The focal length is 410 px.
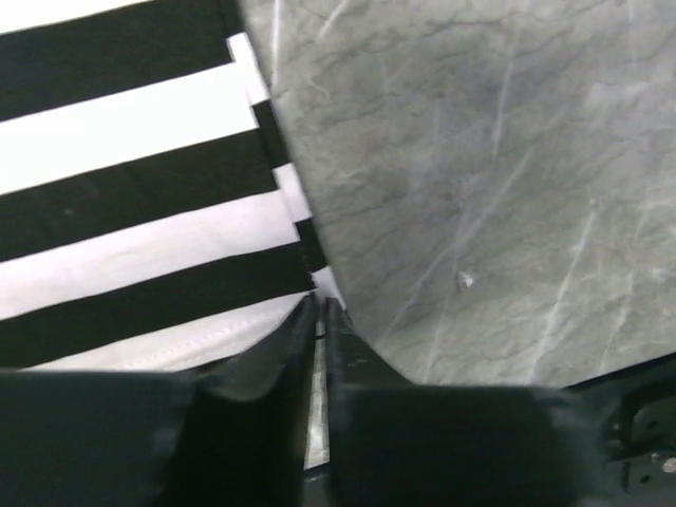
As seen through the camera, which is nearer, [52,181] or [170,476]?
[170,476]

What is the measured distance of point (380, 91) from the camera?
130mm

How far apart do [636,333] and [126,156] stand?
0.732ft

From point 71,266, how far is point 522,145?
15.9cm

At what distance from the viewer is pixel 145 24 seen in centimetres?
11.2

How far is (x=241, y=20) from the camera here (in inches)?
4.59

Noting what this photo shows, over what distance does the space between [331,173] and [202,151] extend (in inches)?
1.63

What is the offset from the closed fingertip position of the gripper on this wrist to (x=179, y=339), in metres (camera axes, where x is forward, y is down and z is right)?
(0.002, 0.013, -0.052)

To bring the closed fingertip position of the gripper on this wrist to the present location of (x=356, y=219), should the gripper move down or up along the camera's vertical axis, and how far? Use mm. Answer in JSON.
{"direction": "up", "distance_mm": 31}

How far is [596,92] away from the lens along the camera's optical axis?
0.466 ft

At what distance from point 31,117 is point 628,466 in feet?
0.969

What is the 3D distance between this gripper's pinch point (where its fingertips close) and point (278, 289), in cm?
1.6

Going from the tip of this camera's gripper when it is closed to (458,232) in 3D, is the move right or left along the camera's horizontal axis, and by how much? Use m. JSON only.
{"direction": "right", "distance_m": 0.052}

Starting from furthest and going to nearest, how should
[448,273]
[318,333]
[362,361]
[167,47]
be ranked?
1. [448,273]
2. [318,333]
3. [167,47]
4. [362,361]

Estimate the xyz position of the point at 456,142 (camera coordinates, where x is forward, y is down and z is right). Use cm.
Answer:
(14.1, -3.9, 4.1)

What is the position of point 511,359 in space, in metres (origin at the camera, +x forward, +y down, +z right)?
(0.183, 0.046, 0.078)

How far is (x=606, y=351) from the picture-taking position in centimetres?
19.1

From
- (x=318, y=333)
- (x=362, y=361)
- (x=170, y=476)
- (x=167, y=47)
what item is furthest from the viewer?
(x=318, y=333)

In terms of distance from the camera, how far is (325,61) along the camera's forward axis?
0.409ft

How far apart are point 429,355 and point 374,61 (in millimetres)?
116

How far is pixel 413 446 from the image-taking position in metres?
0.030

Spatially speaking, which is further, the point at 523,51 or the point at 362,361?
the point at 523,51

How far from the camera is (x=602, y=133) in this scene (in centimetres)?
14.8

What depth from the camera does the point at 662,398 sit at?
0.197 meters

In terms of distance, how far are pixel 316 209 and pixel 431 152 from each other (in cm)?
4.4

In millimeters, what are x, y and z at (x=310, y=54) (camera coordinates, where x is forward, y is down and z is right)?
(123, -61, -8)
